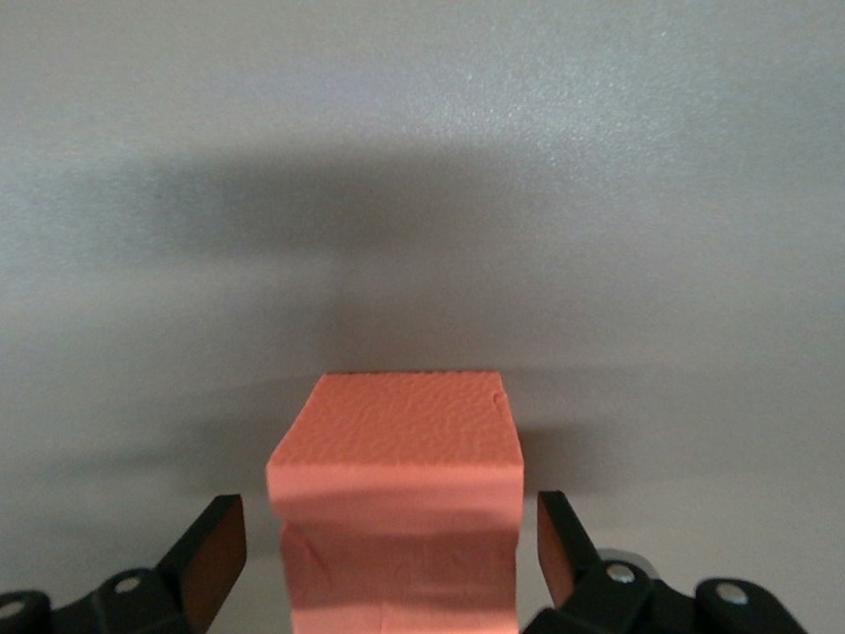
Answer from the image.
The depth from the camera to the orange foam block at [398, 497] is 123 mm.
